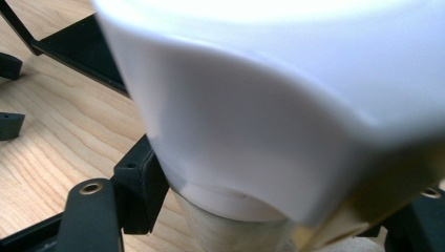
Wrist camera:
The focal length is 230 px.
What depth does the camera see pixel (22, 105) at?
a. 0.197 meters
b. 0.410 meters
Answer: a
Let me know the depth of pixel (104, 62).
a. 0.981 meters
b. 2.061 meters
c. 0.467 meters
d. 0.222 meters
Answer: d
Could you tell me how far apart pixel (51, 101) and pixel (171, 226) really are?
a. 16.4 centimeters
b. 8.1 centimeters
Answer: a
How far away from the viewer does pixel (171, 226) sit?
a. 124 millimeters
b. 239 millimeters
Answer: a
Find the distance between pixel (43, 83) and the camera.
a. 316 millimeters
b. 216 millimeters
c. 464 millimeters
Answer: b
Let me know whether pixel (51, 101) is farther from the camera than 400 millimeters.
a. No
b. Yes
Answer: a
